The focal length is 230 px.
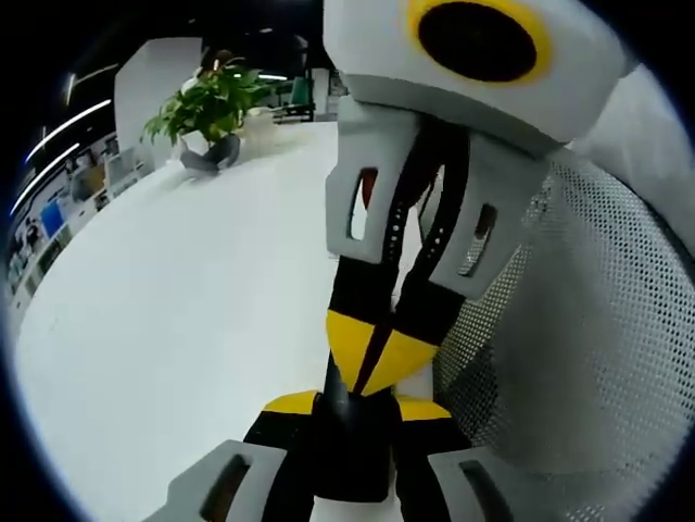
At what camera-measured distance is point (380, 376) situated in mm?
109

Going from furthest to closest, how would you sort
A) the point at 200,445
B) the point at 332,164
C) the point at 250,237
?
the point at 332,164 > the point at 250,237 > the point at 200,445

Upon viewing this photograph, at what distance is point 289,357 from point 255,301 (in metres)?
0.062

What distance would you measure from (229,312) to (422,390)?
6.36 inches

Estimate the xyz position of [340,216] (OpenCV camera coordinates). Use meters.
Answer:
(-0.008, -0.025, 0.090)

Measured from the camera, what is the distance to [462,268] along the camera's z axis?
9.0 cm

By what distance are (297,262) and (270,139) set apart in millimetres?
514

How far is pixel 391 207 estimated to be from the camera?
84mm

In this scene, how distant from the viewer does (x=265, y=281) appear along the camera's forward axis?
0.649 ft

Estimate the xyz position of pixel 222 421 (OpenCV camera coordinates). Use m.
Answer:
(-0.089, 0.091, 0.108)

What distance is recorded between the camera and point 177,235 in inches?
9.98

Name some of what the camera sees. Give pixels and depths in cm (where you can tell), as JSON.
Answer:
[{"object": "potted plant", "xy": [212, 109], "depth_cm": 37.1}, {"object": "white worktop", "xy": [163, 325]}]

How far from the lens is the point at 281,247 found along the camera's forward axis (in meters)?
0.233

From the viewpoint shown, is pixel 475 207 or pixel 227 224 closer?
pixel 475 207

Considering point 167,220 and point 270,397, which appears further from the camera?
point 167,220

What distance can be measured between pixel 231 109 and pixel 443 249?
25.31 inches

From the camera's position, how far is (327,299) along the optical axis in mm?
186

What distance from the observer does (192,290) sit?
18.4 cm
